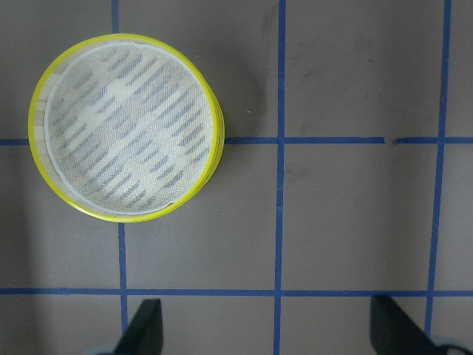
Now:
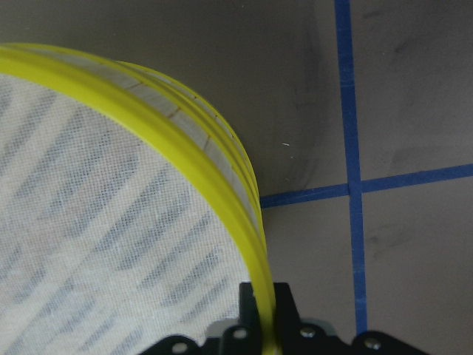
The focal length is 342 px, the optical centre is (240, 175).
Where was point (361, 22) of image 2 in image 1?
[289, 60]
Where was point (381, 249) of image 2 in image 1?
[292, 178]
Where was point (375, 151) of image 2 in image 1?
[292, 122]
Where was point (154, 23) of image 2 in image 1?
[196, 46]
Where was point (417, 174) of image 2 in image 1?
[313, 138]
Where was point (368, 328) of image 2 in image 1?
[282, 227]
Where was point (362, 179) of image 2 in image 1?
[285, 136]
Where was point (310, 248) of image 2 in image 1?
[255, 171]
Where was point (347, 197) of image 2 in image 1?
[277, 145]
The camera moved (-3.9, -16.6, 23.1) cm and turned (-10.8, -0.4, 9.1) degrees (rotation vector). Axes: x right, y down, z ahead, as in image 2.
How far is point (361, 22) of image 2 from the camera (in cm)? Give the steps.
Match in image 1: (289, 60)
Lens distortion: small
With the camera's turn undone = (289, 60) rotated by (10.8, 0.4, -9.1) degrees = (270, -25)
Parallax in x = 270 - 361 = -91 px
Pixels from centre = 270 - 240 = 30 px
Depth = (focal length · move right - pixels from centre · move ahead) / parallax = (342 · (-3.9) - 30 · 23.1) / (-91) = (-1333.8 - 693) / (-91) = -2026.8 / (-91) = 22.3 cm
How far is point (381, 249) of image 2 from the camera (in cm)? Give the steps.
Match in image 1: (292, 178)
Lens distortion: small
With the camera's turn undone = (292, 178) rotated by (10.8, 0.4, -9.1) degrees = (290, 104)
Parallax in y = 104 - 249 = -145 px
Pixels from centre = 104 - 175 = -71 px
Depth = (focal length · move down - pixels from centre · move ahead) / parallax = (342 · (-16.6) - (-71) · 23.1) / (-145) = (-5677.2 - (-1640.1)) / (-145) = -4037.1 / (-145) = 27.8 cm
